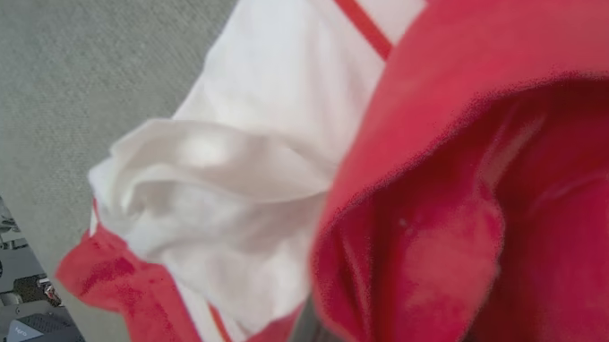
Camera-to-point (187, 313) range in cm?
About 14.3 cm

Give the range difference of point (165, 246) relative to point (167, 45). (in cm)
About -2.2 cm

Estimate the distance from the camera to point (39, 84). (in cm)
About 18.3 cm

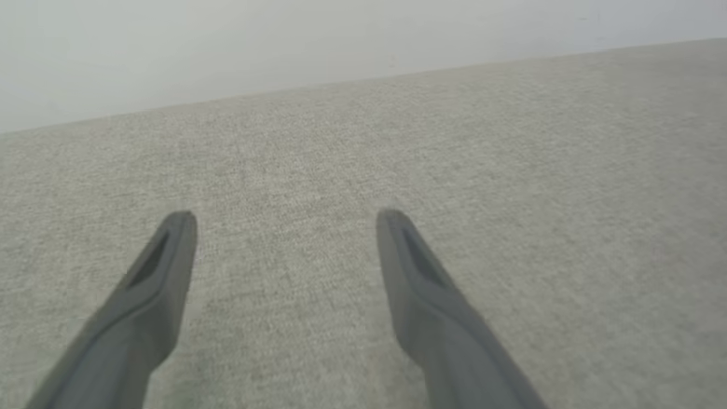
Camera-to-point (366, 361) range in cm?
About 12.0 cm

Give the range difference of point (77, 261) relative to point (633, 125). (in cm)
About -7.7 cm

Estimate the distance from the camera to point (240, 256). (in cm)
About 14.9 cm

